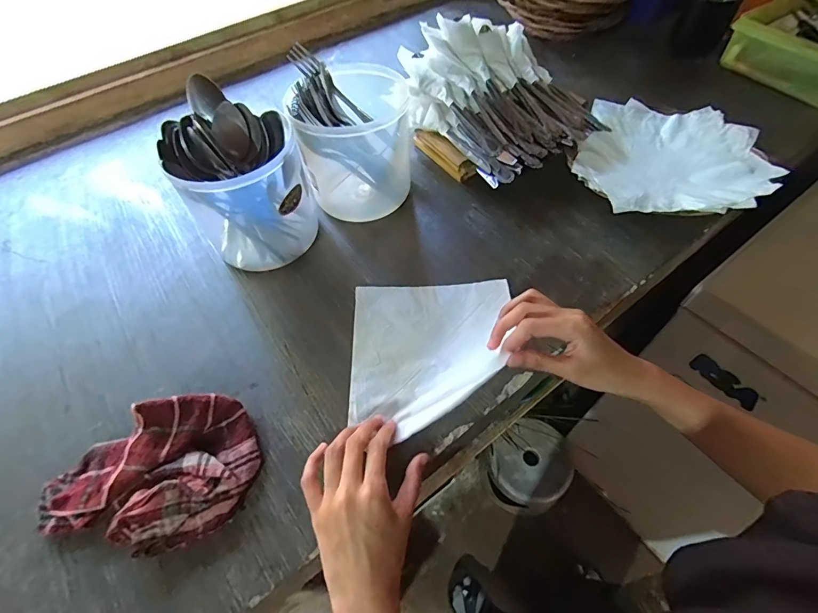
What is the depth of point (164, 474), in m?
0.326
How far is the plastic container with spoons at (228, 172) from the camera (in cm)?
47.1
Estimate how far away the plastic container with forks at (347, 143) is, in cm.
50.6
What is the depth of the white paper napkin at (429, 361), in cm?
41.2
